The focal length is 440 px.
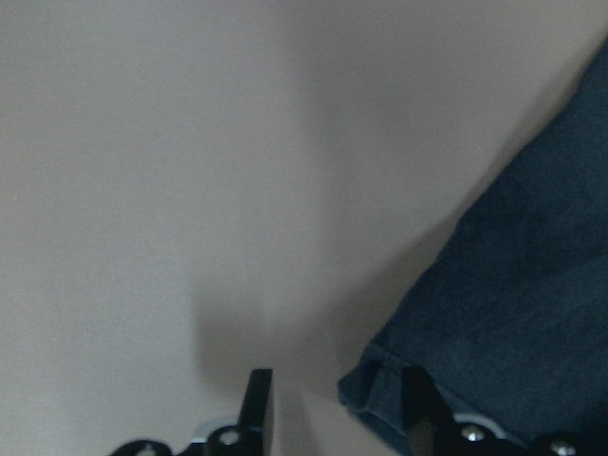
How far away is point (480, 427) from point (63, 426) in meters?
0.136

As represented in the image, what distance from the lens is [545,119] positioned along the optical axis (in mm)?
185

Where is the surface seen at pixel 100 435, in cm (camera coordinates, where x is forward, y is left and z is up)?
(15.3, 7.1, -7.2)

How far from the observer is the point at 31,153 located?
16.1 cm

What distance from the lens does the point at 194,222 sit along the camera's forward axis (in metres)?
0.166

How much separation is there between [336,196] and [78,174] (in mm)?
96

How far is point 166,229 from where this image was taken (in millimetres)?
165

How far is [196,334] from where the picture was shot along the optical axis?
16.1 cm

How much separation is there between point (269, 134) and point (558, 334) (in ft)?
0.447

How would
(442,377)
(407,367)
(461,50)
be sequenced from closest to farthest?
(407,367) → (442,377) → (461,50)

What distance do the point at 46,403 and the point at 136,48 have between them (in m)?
0.133

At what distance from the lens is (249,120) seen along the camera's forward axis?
17.3 cm

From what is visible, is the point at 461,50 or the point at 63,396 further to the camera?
the point at 461,50

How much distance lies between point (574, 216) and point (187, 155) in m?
0.155

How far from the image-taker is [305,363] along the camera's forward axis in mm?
163

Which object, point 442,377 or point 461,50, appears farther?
point 461,50

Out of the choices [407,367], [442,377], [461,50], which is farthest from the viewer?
[461,50]

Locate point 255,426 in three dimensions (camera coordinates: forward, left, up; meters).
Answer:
(0.115, 0.013, -0.051)

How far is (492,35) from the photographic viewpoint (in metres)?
0.189

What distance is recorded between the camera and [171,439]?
0.155 meters

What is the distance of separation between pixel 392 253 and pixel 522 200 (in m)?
0.058

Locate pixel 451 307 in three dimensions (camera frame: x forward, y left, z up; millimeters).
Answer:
(170, -57, -30)
